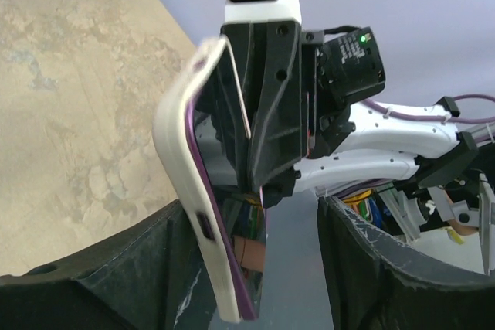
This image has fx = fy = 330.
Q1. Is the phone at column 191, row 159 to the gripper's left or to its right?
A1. left

